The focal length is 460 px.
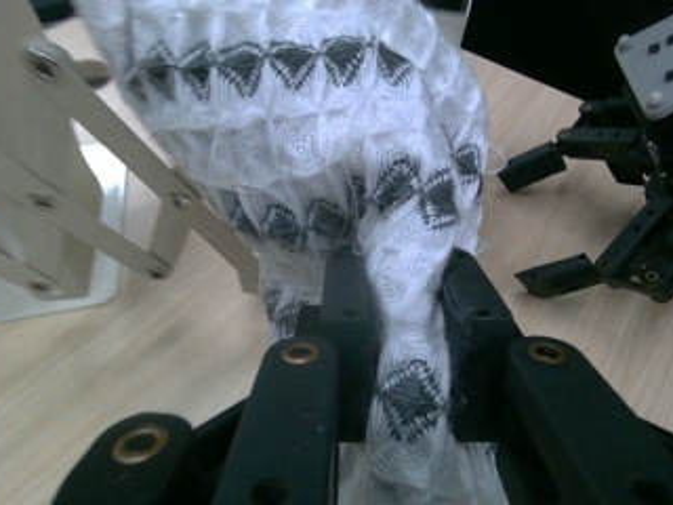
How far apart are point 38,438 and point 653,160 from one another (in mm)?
331

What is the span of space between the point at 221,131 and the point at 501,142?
30.3 centimetres

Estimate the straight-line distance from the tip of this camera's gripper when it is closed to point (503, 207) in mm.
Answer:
223

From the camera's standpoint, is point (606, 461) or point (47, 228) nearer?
point (606, 461)

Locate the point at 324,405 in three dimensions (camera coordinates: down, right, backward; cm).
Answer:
(2.0, -0.1, -6.0)

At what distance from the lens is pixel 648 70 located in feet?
0.642

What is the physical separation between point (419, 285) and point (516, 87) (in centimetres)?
36.9

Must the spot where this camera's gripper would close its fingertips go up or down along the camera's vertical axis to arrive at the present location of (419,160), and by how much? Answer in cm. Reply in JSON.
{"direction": "up", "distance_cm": 2.4}

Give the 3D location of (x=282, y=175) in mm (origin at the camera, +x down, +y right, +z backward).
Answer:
(-16, -11, -93)

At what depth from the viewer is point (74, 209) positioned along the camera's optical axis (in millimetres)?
181

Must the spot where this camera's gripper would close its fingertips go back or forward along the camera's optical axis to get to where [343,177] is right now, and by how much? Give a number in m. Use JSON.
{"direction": "back", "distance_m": 0.021}

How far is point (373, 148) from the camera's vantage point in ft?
0.284

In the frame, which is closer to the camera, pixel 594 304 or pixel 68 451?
pixel 68 451

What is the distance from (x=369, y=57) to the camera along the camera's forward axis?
86 millimetres

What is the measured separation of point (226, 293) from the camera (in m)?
0.262

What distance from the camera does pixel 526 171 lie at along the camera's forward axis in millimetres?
297

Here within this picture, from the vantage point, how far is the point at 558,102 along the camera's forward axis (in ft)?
1.248

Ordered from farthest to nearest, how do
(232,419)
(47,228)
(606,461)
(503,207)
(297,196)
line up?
(503,207)
(47,228)
(297,196)
(232,419)
(606,461)

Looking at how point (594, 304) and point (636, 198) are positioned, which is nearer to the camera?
point (594, 304)

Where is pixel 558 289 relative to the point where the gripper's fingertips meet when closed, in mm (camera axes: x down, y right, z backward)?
(14, 108, -134)

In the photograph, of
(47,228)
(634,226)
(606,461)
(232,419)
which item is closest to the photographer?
(606,461)

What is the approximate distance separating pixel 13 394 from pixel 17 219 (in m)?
0.097

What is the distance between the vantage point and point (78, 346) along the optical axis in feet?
0.789

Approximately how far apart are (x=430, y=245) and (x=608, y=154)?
234mm

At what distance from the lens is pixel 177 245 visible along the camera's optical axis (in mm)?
204

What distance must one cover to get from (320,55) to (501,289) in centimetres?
21.7

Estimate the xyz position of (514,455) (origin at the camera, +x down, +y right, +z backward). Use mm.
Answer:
(32, 28, -72)
